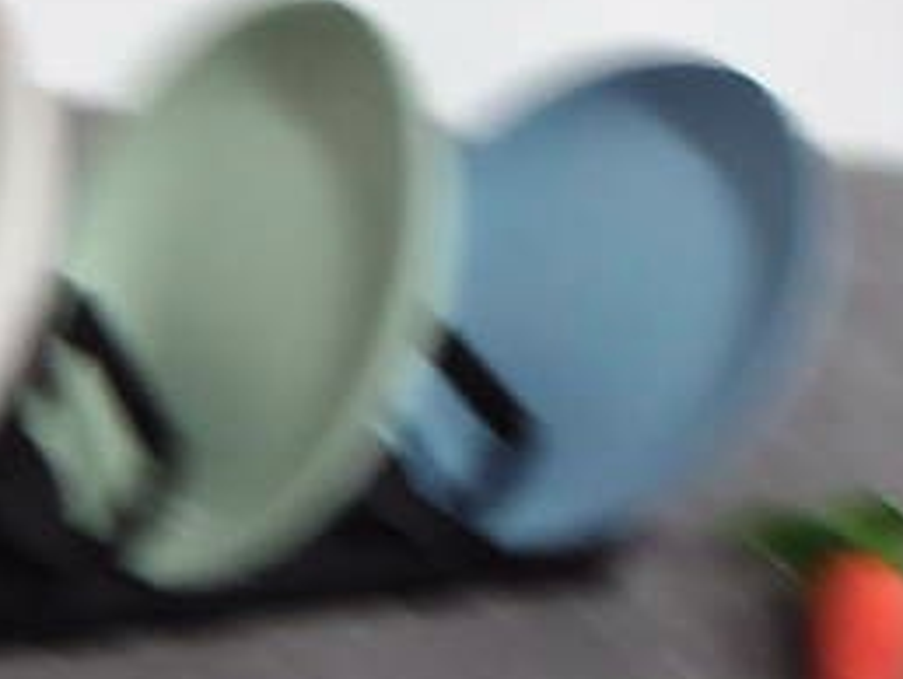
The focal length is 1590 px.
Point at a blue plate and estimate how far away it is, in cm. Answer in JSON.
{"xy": [642, 236], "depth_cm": 60.3}
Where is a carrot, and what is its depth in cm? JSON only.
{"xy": [852, 551], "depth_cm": 63.0}
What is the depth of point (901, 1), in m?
1.068
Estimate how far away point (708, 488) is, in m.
0.701
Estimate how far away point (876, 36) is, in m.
1.082
